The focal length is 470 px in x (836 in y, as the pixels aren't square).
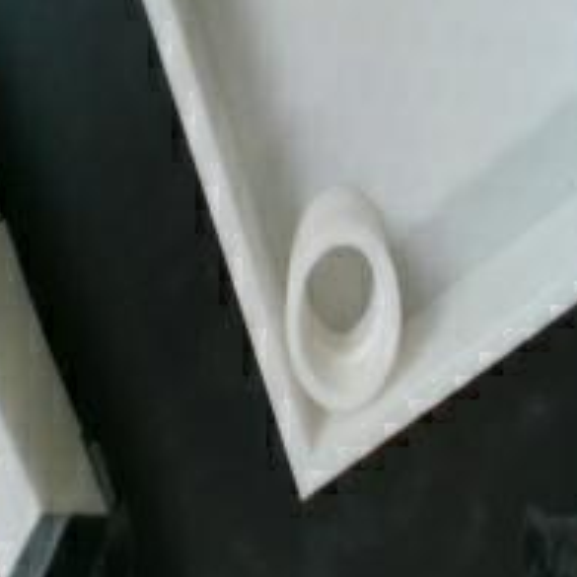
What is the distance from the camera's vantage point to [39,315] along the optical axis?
0.17m

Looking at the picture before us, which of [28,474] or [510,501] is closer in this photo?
[28,474]

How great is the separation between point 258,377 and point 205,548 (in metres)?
0.05

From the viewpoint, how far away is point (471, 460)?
6.68 inches

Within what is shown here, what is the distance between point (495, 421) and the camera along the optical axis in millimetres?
166

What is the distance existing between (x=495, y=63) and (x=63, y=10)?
0.13 metres

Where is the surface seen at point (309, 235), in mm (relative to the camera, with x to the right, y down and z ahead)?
(6, -9, 133)

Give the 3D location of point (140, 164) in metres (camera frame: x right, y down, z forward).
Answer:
(-0.048, -0.023, 0.154)

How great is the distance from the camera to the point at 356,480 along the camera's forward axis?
173 mm

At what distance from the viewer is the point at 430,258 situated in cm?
15.1

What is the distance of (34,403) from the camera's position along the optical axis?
154mm

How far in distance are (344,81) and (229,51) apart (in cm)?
3.5

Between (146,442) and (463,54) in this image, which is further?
(146,442)

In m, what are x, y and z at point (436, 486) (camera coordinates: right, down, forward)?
(0.055, 0.041, 0.172)

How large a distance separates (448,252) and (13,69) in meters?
0.14

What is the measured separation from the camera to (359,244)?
126 mm

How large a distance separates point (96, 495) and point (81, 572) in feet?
0.36

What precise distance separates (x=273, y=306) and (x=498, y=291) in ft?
0.22

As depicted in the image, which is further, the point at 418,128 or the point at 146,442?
the point at 146,442

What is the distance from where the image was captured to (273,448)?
6.75 inches

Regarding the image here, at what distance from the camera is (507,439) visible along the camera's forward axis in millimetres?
168
